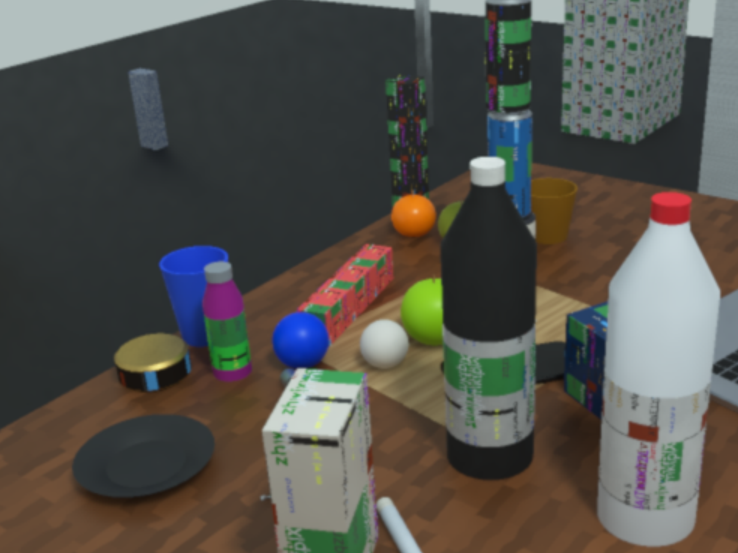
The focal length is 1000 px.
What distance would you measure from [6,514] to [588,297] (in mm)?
748

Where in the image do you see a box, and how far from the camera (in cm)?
[323,486], 77.5 cm

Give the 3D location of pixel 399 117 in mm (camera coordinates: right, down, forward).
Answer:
(47, -241, 1522)

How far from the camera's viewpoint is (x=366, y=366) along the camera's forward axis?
1.18 metres

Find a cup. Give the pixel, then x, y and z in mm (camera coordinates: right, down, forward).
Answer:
[189, 288], at (-214, 15, 1203)

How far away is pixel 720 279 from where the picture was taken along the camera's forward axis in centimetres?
132.7

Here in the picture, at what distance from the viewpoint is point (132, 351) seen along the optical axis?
117.7cm

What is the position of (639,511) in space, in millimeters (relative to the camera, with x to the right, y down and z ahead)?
(236, 205, 856)

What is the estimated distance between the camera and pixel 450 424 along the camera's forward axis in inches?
38.16

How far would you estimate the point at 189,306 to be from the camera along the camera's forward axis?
1.22m

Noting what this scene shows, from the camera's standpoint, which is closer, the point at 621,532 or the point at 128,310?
the point at 621,532

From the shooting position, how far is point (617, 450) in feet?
2.78

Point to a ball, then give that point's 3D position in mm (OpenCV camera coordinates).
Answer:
(300, 340), at (-78, 74, 1144)

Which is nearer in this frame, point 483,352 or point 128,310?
point 483,352

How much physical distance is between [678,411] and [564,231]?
2.225 feet

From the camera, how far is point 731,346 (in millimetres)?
1144

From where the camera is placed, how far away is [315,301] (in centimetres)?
123.2

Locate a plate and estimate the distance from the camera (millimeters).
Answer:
(143, 454), 1040 millimeters

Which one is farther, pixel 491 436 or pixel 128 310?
pixel 128 310

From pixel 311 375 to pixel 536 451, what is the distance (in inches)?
11.61

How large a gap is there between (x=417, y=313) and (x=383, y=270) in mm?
188
